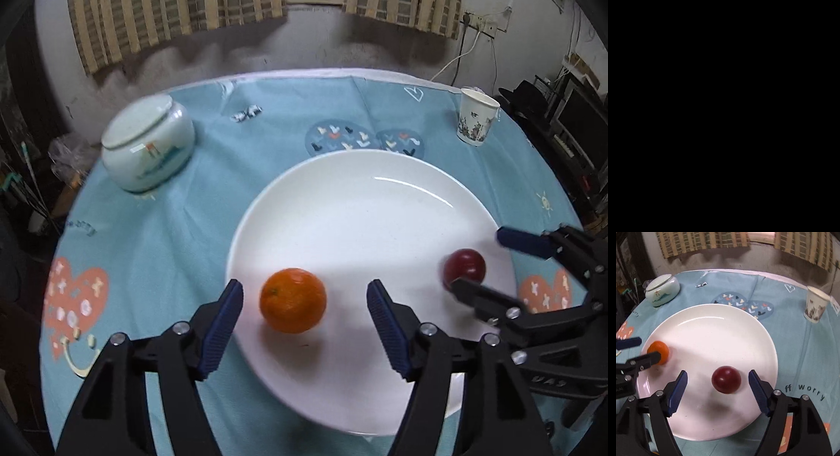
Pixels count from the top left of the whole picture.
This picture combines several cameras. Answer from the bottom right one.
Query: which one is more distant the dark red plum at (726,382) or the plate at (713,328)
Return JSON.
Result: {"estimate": "plate"}
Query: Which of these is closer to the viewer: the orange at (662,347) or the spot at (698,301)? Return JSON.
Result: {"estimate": "orange at (662,347)"}
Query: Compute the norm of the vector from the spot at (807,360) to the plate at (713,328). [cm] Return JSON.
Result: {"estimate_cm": 20.4}
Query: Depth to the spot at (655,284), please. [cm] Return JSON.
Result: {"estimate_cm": 24.8}
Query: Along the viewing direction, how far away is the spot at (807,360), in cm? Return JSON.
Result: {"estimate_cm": 16.6}
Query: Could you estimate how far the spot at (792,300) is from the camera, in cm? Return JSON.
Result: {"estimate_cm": 25.8}
